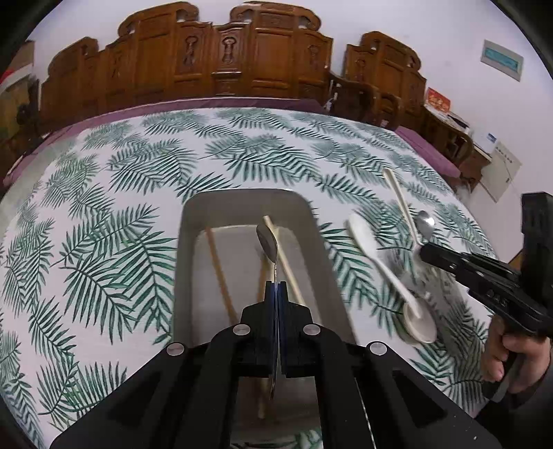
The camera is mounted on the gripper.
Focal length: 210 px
What's the camera depth reading for the grey tray at <249, 200> (cm)? -> That's 22.1 centimetres.
Of pixel <123, 352> and the white ceramic spoon at <363, 235>, which one is farther from the camera? -> The white ceramic spoon at <363, 235> is the more distant one.
Compute the depth of pixel <423, 97> in camera coordinates. Report lengths in cm. -> Depth: 106.1 centimetres.
